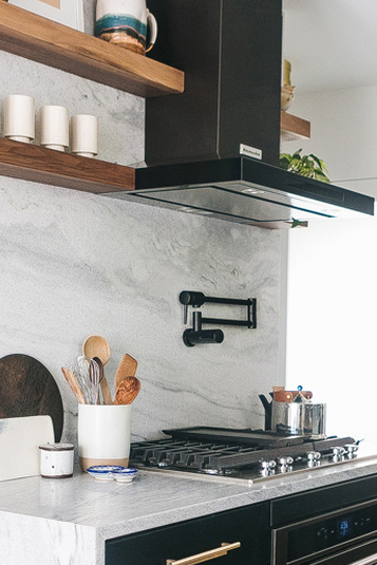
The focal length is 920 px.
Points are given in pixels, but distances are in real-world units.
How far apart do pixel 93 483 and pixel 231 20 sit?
1390mm

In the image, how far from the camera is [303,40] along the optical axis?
12.5 feet

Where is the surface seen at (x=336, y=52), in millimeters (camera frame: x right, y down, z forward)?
(615, -942, 3933)

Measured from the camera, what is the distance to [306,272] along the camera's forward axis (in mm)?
4648

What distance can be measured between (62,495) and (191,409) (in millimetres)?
1037

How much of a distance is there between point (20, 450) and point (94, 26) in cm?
119

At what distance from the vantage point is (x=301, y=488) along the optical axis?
228cm

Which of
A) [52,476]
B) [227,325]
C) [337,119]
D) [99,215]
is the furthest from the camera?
[337,119]

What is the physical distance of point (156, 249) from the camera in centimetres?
289

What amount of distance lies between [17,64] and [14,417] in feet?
2.89

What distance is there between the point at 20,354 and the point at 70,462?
0.31 m

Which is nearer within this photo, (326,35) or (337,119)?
(326,35)

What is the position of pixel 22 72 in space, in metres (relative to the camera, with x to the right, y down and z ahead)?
(-0.41, -0.52, 2.45)

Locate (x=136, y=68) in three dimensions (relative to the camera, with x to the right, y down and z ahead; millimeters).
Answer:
(-133, -563, 2571)

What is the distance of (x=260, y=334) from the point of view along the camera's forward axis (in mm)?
3386

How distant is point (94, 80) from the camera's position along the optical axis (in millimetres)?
2682

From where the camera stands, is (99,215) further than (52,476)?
Yes

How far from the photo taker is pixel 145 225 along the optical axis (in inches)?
112

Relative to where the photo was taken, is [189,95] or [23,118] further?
[189,95]

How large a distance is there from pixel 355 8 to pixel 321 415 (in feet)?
4.91

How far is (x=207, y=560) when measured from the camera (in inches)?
77.5

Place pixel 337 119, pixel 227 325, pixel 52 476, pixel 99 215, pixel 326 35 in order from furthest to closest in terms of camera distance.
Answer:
pixel 337 119 → pixel 326 35 → pixel 227 325 → pixel 99 215 → pixel 52 476

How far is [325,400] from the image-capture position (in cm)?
457
